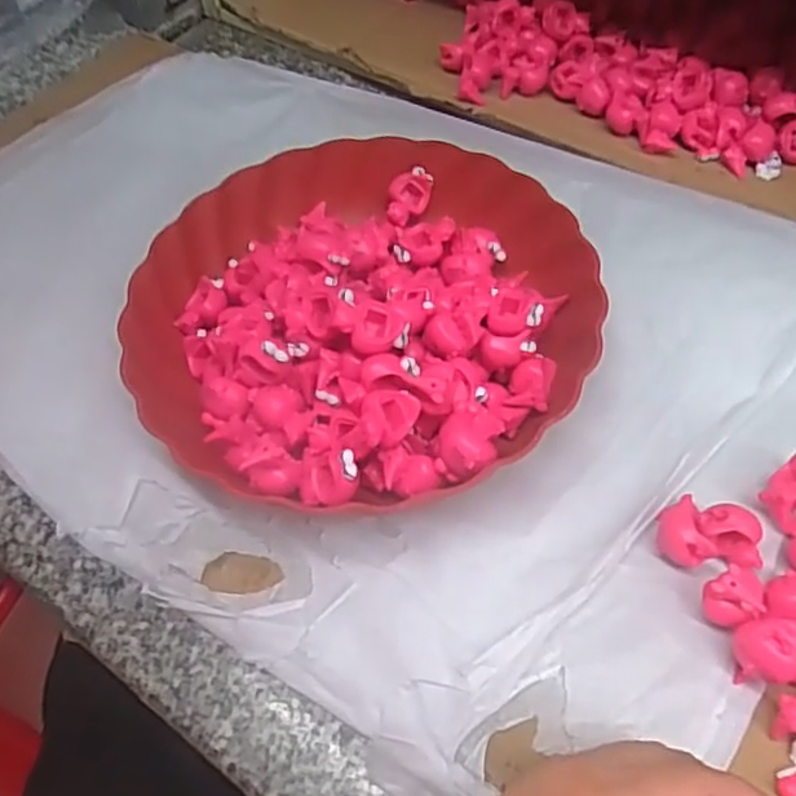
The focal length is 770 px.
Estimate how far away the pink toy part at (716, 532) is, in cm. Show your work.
Endpoints: (656, 532), (762, 532)
Actual span ≈ 4.7 cm
Span in the image = 762 - 656 = 106 px
Depth = focal length * actual span / span in the image = 770 * 4.7 / 106 = 34.1 cm
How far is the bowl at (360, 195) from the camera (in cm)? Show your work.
Endpoints: (117, 322), (605, 322)
Actual span ≈ 26.1 cm
Span in the image = 605 - 117 = 488 px
Depth = focal length * actual span / span in the image = 770 * 26.1 / 488 = 41.2 cm
